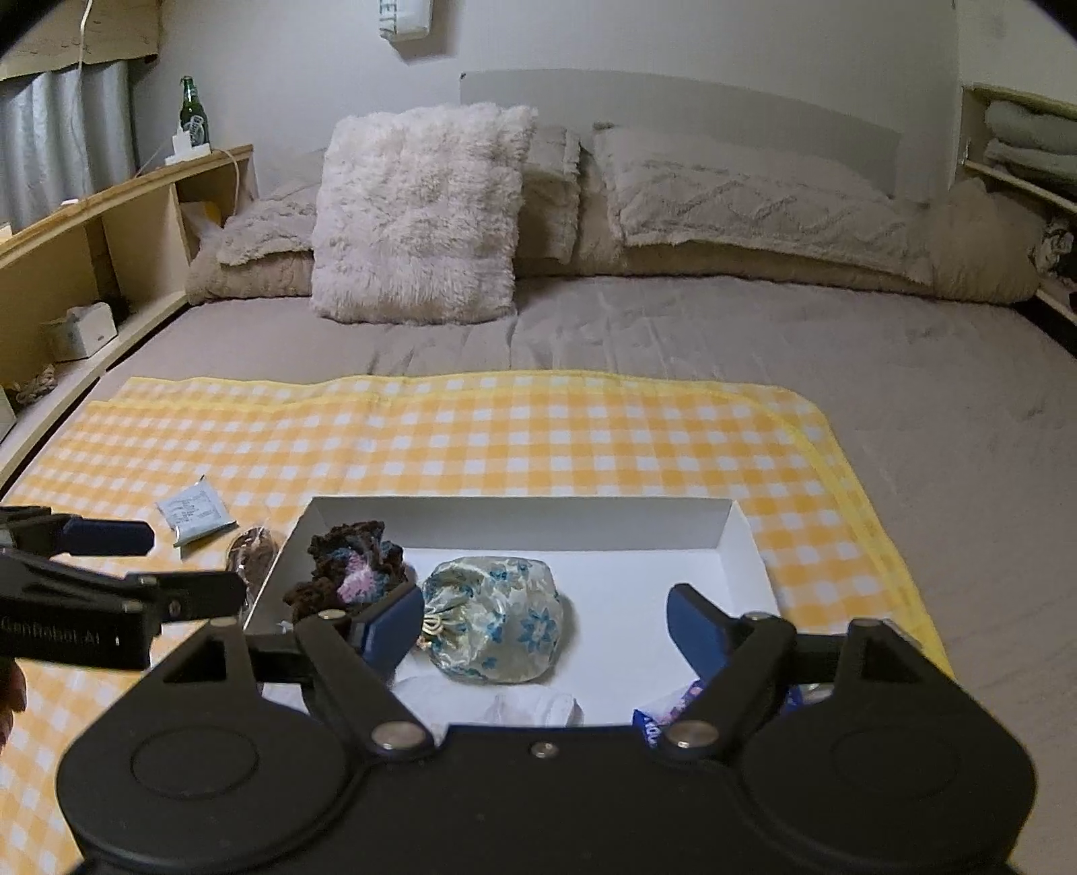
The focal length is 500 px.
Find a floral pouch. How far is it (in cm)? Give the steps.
Pixel: (495, 616)
Edge pixels: (493, 556), (493, 684)
Size in pixels = 684 − 556 = 128 px
Actual size ≈ 7.8 cm
Distance = focal length × actual size ÷ size in pixels = 500 × 7.8 ÷ 128 = 30.5 cm
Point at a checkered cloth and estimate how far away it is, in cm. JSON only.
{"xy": [472, 438], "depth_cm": 48.6}
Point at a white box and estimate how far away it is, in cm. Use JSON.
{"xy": [744, 546], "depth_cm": 32.0}
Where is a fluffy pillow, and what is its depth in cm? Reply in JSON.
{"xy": [418, 216], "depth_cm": 65.0}
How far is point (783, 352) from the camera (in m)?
0.627
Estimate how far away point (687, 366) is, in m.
0.596
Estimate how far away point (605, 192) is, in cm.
83.3
